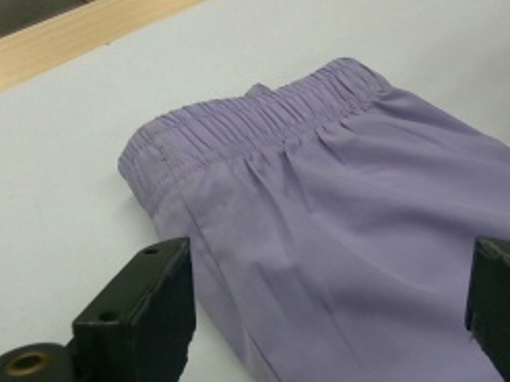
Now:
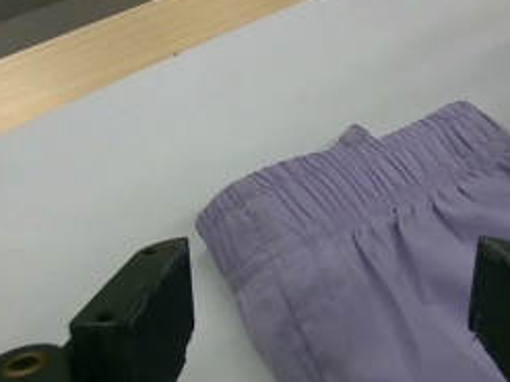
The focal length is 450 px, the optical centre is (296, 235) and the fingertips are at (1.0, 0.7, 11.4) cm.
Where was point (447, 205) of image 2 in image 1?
[329, 136]
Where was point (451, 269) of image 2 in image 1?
[327, 178]
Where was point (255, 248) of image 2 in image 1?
[162, 174]
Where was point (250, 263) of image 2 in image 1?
[160, 187]
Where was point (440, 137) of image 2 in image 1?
[327, 85]
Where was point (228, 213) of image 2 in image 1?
[141, 150]
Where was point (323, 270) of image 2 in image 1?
[217, 184]
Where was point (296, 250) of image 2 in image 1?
[195, 171]
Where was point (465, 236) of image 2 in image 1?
[345, 158]
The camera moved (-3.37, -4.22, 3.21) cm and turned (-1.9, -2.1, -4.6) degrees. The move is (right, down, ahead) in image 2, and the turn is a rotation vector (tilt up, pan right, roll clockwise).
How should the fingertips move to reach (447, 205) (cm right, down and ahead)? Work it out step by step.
Match in image 1: (329, 136)
Lens distortion: small
Without the rotation = (329, 136) rotated by (1.9, 2.1, 4.6) degrees = (354, 124)
Disparity in x = 354 - 447 = -93 px
Pixels from centre = 354 - 296 = 58 px
Depth = (focal length * move right - pixels from centre * move ahead) / disparity = (450 * (-3.37) - 58 * 3.21) / (-93) = (-1516.5 - 186.18) / (-93) = -1702.68 / (-93) = 18.3 cm
Right of the camera = (x - centre x) * depth / focal length = (447 - 296) * 18.3 / 450 = 6.1 cm
Down from the camera = (y - centre y) * depth / focal length = (205 - 235) * 18.3 / 450 = -1.2 cm
From the fingertips = (right, down, depth) - fingertips = (6.1, -1.2, 18.3) - (1.0, 0.7, 11.4) = (5.1, -1.9, 6.9) cm
Between the fingers? no
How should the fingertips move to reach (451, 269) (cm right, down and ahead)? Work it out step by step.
Match in image 1: (327, 178)
Lens distortion: small
Without the rotation = (327, 178) rotated by (1.9, 2.1, 4.6) degrees = (349, 166)
Disparity in y = 166 - 269 = -103 px
Pixels from centre = 166 - 235 = -69 px
Depth = (focal length * move down - pixels from centre * move ahead) / disparity = (450 * (-4.22) - (-69) * 3.21) / (-103) = (-1899 - (-221.49)) / (-103) = -1677.51 / (-103) = 16.3 cm
Right of the camera = (x - centre x) * depth / focal length = (451 - 296) * 16.3 / 450 = 5.6 cm
Down from the camera = (y - centre y) * depth / focal length = (269 - 235) * 16.3 / 450 = 1.2 cm
From the fingertips = (right, down, depth) - fingertips = (5.6, 1.2, 16.3) - (1.0, 0.7, 11.4) = (4.6, 0.5, 4.9) cm
Between the fingers? no
